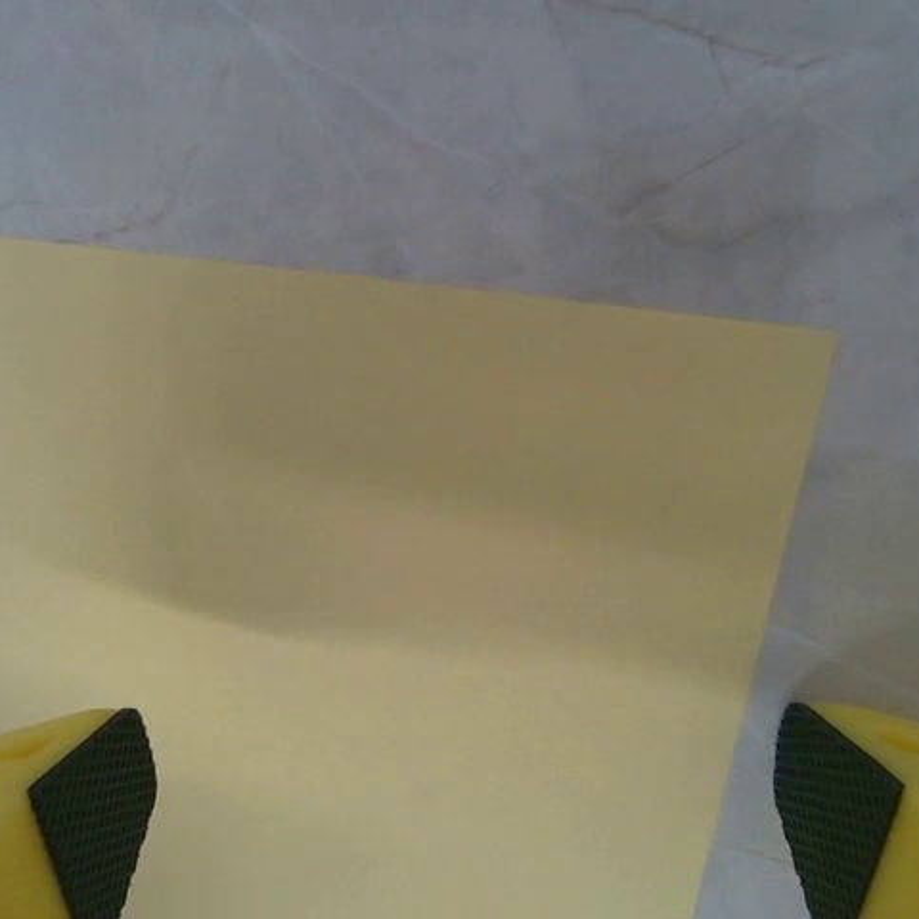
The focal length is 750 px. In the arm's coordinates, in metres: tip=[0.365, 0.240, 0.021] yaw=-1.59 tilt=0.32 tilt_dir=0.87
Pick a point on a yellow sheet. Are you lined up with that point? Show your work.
Yellow sheet: pixel (416, 556)
Spot straight below the gripper: (478, 700)
Error right in the image: about -0.007 m
Error up in the image: about 0.021 m
Image right, in the arm's axes = (cos(yaw), sin(yaw)) = (cos(-1.59), sin(-1.59)) = (-0.019, -1.000)
Image up, in the arm's axes = (-sin(yaw), cos(yaw)) = (1.000, -0.019)
Move = error right * image right + error up * image up = -0.007 * (-0.019, -1.000) + 0.021 * (1.000, -0.019) = (0.021, 0.007) m
New position = tip + move = (0.365, 0.240) + (0.021, 0.007) = (0.386, 0.247) m
Distance to move = sqrt(0.021^2 + 0.007^2) = 0.022 m
Lined up (within 0.02 m)? 0.022 >= 0.02, so no
